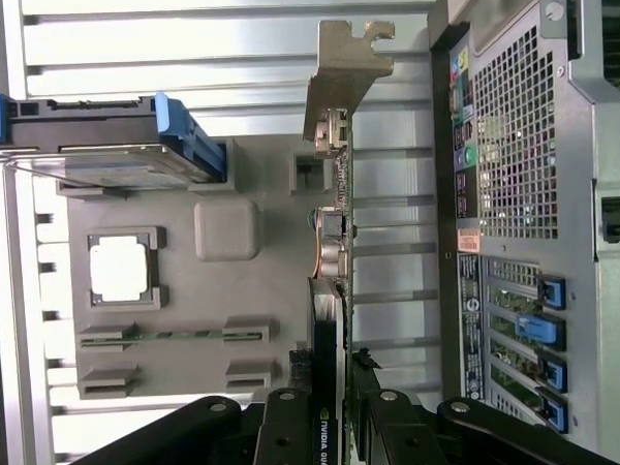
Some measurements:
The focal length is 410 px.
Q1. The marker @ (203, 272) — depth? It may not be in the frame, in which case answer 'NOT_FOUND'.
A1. NOT_FOUND

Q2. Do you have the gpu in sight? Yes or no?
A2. yes

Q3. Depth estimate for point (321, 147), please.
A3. Looks like 16.2cm.

